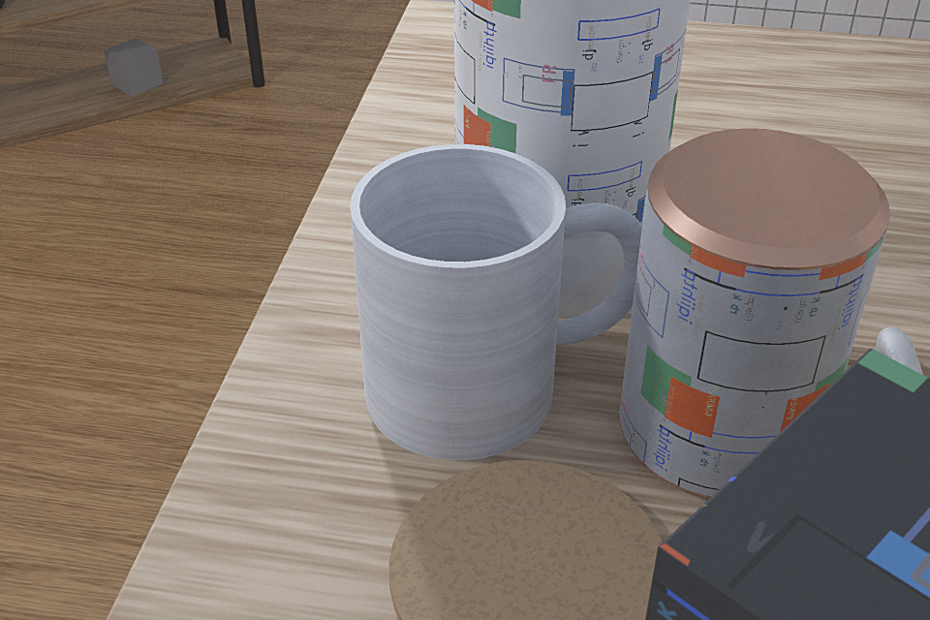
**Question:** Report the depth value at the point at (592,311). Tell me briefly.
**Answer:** About 435 mm.

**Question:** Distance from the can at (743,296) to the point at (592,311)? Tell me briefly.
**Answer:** It's about 102 mm.

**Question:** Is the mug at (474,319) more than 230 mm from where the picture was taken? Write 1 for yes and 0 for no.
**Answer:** 1

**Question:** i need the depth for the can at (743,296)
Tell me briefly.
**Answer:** It's 339 mm away.

